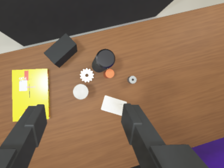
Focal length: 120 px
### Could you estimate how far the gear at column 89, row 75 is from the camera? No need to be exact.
~43 cm.

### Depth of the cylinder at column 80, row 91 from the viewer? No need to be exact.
~36 cm.

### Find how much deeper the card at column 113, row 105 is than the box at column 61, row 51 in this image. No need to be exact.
~13 cm.

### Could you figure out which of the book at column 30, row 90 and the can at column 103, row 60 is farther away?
The book.

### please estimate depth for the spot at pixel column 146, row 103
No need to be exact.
~50 cm.

